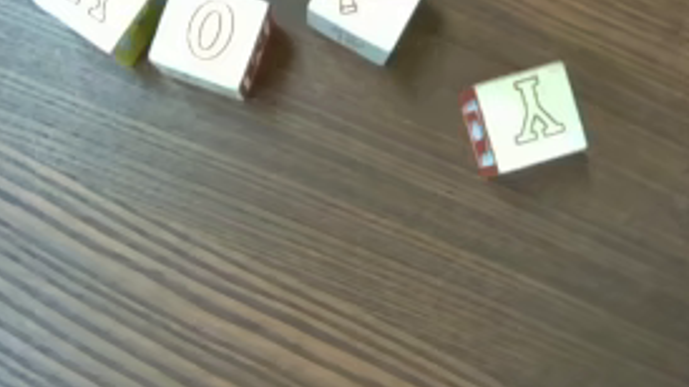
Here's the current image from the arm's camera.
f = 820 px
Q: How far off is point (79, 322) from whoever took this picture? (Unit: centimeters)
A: I'd say 28.3 cm.
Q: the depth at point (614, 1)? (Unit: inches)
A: Somewhere near 11.4 in.
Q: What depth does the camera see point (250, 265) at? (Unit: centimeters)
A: Point (250, 265) sits about 28.5 cm away.
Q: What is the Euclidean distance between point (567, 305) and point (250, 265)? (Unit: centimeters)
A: Looks like 11.2 cm.
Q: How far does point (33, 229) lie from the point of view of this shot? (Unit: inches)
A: Somewhere near 11.1 in.
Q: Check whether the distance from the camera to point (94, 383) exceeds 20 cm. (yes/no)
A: Yes.
